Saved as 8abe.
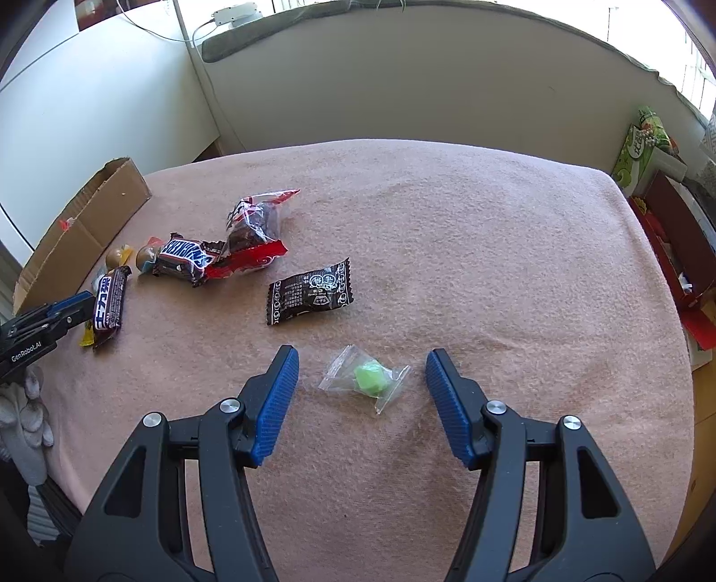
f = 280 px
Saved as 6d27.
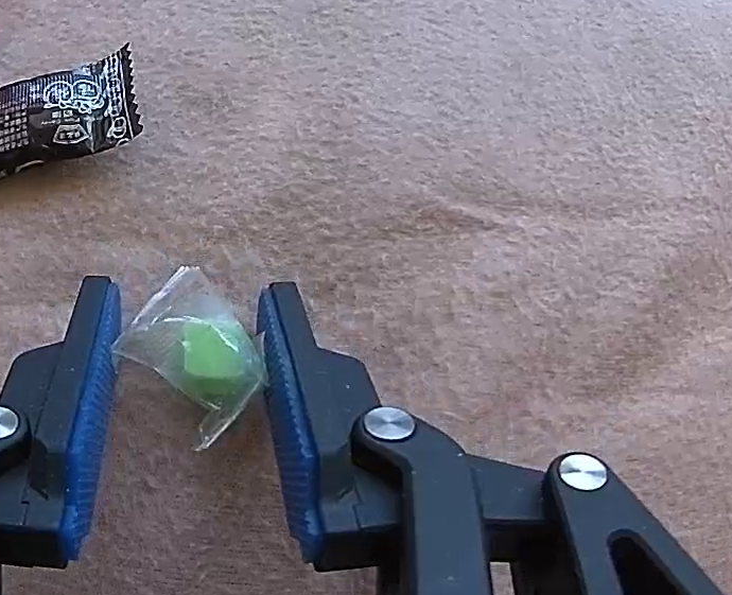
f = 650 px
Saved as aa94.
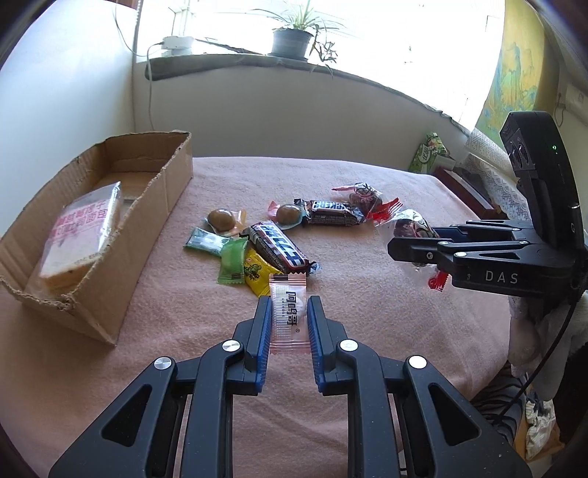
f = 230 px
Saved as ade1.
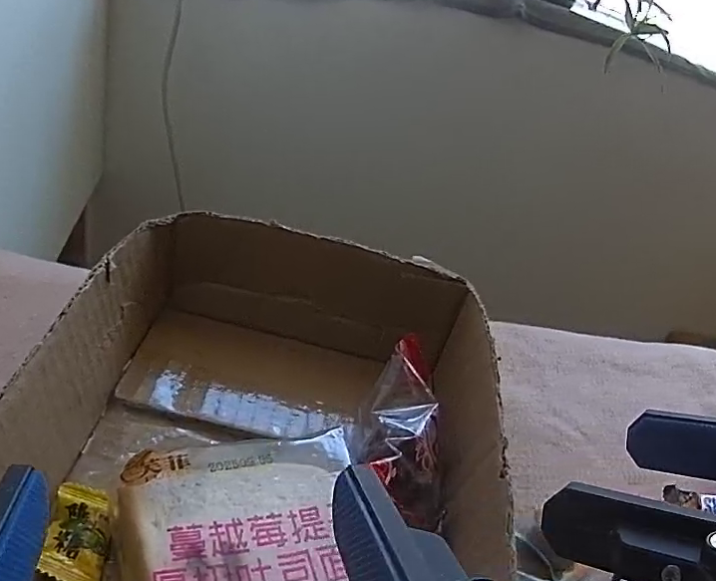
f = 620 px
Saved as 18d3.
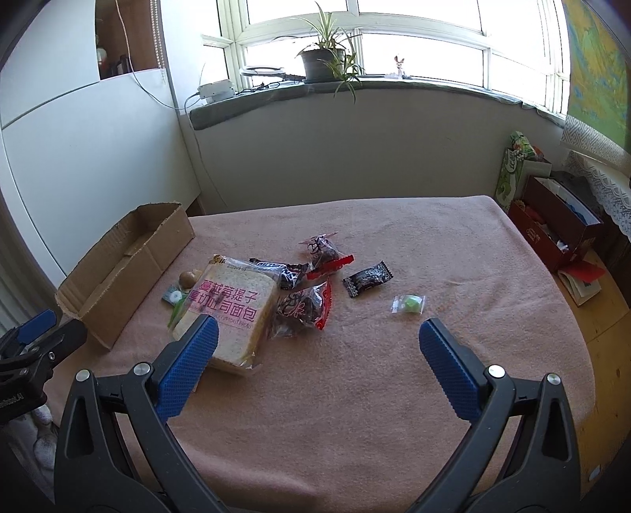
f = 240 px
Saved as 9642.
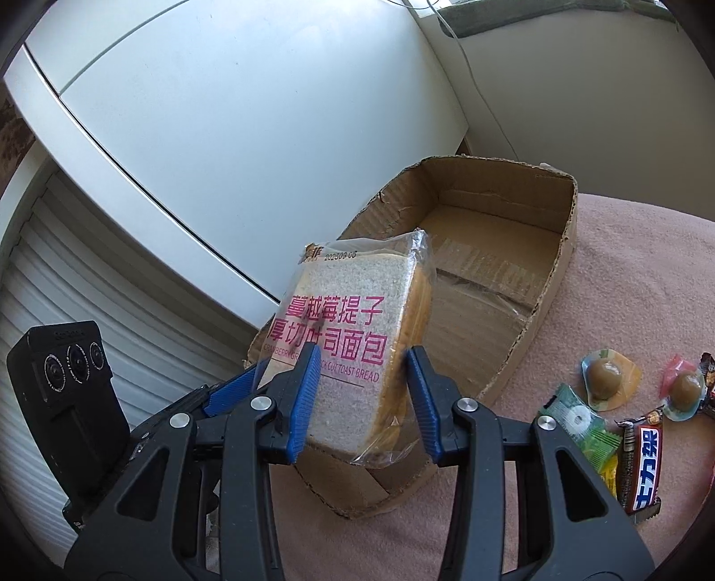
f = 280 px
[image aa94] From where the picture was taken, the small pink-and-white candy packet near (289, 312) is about 12 centimetres away.
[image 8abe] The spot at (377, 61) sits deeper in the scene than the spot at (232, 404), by 39 centimetres.
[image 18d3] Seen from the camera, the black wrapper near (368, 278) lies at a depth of 26 centimetres.
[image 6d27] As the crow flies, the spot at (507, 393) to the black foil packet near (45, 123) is 12 centimetres.
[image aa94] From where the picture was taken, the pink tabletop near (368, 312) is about 18 centimetres away.
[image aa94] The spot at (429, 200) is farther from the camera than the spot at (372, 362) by 31 centimetres.
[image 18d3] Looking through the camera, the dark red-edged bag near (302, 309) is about 21 centimetres away.
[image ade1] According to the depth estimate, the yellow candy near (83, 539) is 19 centimetres from the camera.
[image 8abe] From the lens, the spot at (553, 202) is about 17 centimetres away.
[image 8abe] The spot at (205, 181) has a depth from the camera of 26 centimetres.
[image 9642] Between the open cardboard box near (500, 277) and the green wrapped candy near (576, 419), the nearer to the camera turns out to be the green wrapped candy.
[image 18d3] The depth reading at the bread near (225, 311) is 20 centimetres.
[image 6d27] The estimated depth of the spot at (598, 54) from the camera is 18 centimetres.
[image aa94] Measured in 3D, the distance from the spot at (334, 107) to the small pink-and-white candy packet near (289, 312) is 79 centimetres.
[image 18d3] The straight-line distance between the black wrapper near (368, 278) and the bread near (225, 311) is 15 centimetres.
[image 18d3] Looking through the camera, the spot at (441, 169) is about 75 centimetres away.
